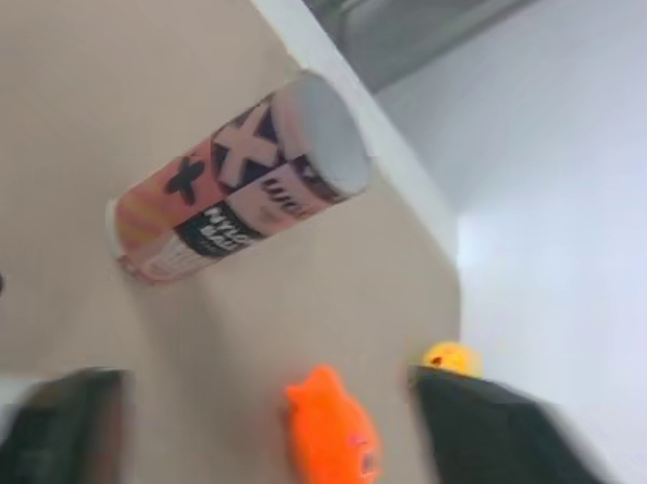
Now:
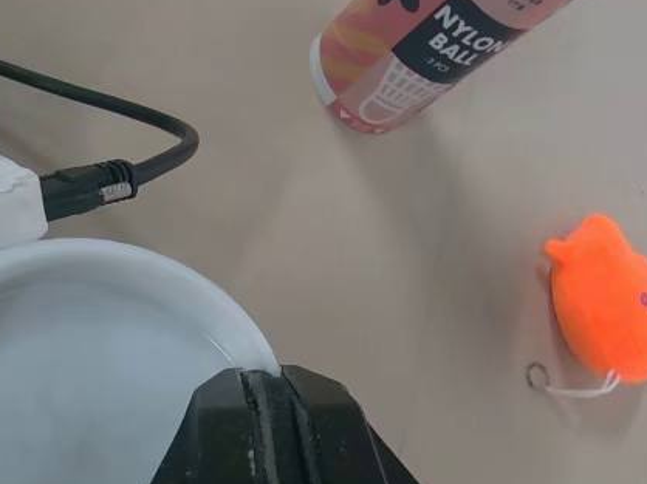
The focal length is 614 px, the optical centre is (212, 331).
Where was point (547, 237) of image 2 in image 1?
[286, 383]
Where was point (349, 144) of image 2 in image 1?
[133, 292]
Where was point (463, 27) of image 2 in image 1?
[226, 225]
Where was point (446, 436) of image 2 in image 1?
out of view
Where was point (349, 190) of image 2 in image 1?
[130, 332]
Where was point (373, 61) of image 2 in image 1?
[158, 233]
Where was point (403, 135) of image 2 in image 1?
[179, 289]
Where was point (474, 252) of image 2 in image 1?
[229, 392]
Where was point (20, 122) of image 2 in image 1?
out of view
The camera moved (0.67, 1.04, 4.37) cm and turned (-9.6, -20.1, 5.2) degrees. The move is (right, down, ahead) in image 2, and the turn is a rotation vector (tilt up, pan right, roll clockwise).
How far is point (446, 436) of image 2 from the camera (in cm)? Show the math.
In image 1: out of view, so can't triangulate
Depth ≈ 31.7 cm
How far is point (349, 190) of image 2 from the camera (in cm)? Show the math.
In image 1: (130, 332)
Lens distortion: small
With the camera's turn undone = (130, 332) rotated by (9.6, 20.1, -5.2) degrees = (344, 224)
Parallax in y = 224 - 190 = 34 px
Pixels from centre = 224 - 331 = -107 px
Depth = (focal length × move down - pixels from centre × move ahead) / parallax = (614 × 1.04 - (-107) × 4.37) / 34 = (638.56 - (-467.59)) / 34 = 1106.15 / 34 = 32.5 cm
